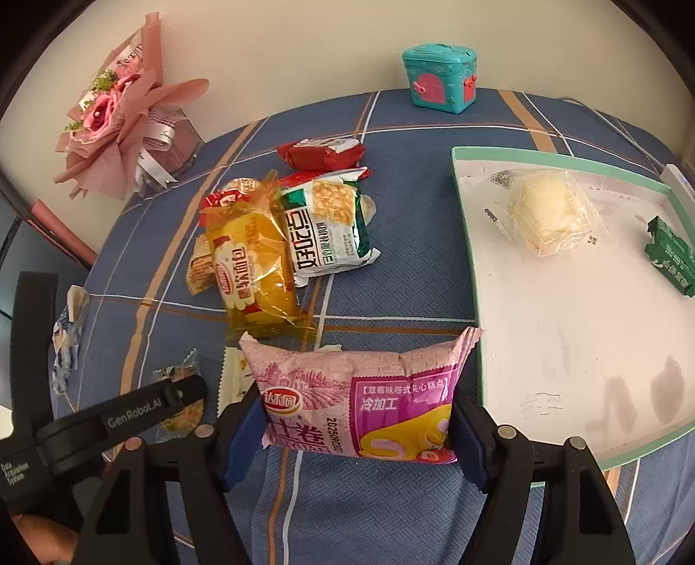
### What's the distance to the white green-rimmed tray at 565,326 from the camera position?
13.0 cm from the camera.

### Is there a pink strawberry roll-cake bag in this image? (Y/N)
Y.

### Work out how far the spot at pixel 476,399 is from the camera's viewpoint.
I'd estimate 13.2 cm.

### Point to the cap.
This photo doesn't show any cap.

